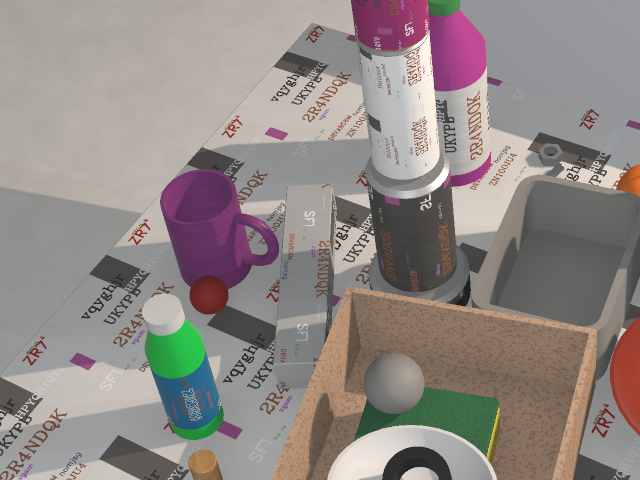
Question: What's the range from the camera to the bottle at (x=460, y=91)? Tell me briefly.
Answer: 48.0 inches or so.

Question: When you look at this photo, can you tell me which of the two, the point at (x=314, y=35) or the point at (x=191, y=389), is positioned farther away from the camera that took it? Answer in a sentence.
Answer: The point at (x=314, y=35) is further away.

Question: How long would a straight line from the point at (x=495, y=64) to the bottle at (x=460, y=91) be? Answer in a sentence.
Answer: It comes to 18.6 inches.

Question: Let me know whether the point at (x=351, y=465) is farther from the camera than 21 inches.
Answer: yes

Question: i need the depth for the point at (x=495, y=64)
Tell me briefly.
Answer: Looks like 66.0 inches.

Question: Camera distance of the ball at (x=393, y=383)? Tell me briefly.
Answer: Looks like 41.8 inches.

